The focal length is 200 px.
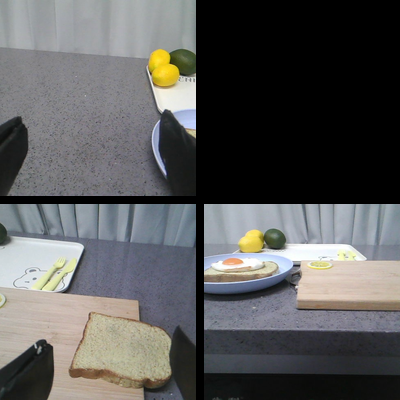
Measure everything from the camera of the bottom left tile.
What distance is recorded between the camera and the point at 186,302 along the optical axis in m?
0.441

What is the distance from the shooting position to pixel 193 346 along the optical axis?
9.6 centimetres

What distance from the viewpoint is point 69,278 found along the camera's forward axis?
1.606 ft

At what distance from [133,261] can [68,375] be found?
0.398m

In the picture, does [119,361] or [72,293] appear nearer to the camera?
[119,361]

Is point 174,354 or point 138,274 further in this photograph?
point 138,274

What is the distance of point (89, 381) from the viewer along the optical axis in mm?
277

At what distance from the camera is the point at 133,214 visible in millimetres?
657

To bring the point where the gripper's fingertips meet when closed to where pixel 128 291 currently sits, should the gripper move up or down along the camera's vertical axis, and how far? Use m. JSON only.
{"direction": "up", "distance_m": 0.055}

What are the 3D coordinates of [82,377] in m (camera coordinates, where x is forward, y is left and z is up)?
(0.280, 0.020, -0.103)

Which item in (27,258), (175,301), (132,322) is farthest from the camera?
(27,258)

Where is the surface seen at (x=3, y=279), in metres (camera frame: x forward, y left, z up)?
(0.480, 0.219, 0.054)

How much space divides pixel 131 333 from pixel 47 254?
377mm

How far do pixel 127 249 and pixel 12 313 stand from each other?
42.1cm

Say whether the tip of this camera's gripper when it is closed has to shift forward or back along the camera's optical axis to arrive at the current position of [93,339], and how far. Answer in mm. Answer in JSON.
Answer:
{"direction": "forward", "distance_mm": 193}

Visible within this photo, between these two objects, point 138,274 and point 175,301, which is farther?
point 138,274

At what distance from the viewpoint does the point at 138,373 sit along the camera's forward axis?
0.879ft

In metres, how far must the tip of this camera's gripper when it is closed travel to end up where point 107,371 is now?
0.164

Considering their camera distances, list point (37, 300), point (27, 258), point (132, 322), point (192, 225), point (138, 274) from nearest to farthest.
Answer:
point (132, 322) < point (37, 300) < point (138, 274) < point (27, 258) < point (192, 225)

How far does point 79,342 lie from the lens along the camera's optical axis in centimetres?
32.8

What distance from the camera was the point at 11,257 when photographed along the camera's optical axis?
0.562 meters

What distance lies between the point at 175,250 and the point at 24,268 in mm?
471

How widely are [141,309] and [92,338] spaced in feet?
0.488

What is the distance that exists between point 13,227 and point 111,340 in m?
0.606

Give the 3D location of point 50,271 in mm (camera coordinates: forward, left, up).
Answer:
(494, 116, 75)

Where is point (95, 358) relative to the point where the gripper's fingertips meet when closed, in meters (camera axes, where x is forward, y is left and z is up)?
(0.167, 0.011, -0.050)

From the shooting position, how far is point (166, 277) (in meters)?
0.519
